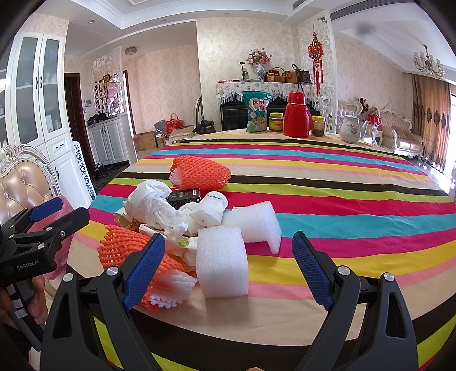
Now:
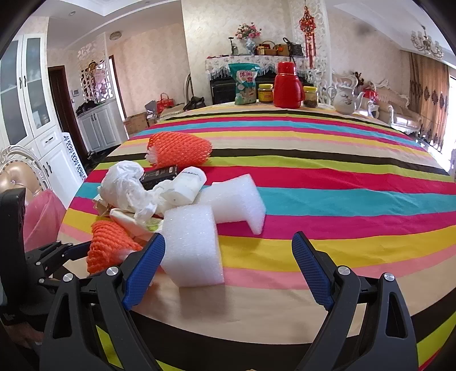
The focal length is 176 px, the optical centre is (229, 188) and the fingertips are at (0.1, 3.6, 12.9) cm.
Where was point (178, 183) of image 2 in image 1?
[206, 206]
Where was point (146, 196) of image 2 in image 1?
[177, 215]
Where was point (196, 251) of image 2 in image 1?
[231, 264]
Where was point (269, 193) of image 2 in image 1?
[283, 219]
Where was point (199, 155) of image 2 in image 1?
[219, 180]
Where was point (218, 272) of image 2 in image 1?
[245, 284]
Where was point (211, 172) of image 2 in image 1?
[230, 197]
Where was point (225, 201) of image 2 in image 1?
[250, 223]
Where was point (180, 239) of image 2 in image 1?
[216, 254]
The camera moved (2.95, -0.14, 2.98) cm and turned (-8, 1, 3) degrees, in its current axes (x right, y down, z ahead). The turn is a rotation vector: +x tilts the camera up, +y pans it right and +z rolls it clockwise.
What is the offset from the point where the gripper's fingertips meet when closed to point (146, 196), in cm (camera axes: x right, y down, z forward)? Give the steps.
In image 1: (177, 215)
Lens distortion: too large to triangulate
Depth ≈ 19.7 cm
Right of the camera ≈ -10.1 cm
Down from the camera ≈ 1.0 cm
From the fingertips = (right, down, depth) - fingertips = (-10.1, 1.0, 19.7) - (0.1, 3.6, 12.9) = (-10.2, -2.6, 6.8) cm
Between the fingers? no
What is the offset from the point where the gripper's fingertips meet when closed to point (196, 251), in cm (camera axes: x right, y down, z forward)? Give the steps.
In image 1: (231, 264)
Lens distortion: too large to triangulate
Depth ≈ 13.9 cm
Right of the camera ≈ -2.8 cm
Down from the camera ≈ 5.3 cm
From the fingertips = (right, down, depth) - fingertips = (-2.8, 5.3, 13.9) - (0.1, 3.6, 12.9) = (-2.9, 1.7, 1.0) cm
Between the fingers? no
